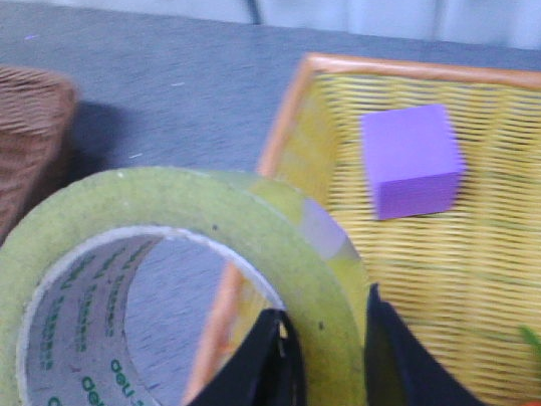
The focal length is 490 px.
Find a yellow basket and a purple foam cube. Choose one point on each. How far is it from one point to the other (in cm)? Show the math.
Yellow basket: pixel (536, 247), depth ≈ 37.4 cm
Purple foam cube: pixel (414, 159), depth ≈ 34.2 cm
Gap across the image ≈ 11.7 cm
Depth gap = 37.4 - 34.2 = 3.2 cm
Distance = √(gap across the image² + depth gap²) = √(11.7² + 3.2²) = 12.1 cm
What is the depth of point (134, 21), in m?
0.564
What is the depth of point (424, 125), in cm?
35.5
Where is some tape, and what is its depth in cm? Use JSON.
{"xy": [76, 403], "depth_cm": 12.3}
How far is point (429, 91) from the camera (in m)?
0.382
